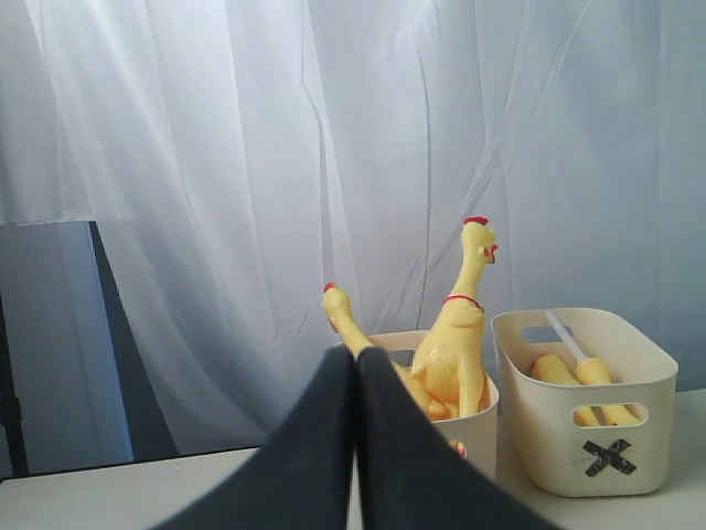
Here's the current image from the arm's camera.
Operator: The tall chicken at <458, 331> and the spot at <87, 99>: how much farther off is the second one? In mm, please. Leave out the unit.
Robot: 212
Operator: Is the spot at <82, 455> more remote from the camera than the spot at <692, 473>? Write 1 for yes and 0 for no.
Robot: 1
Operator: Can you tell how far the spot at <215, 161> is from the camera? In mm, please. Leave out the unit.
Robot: 855
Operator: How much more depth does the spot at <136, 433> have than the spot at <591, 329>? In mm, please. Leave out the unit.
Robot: 334
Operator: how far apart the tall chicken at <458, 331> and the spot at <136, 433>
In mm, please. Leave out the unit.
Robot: 809
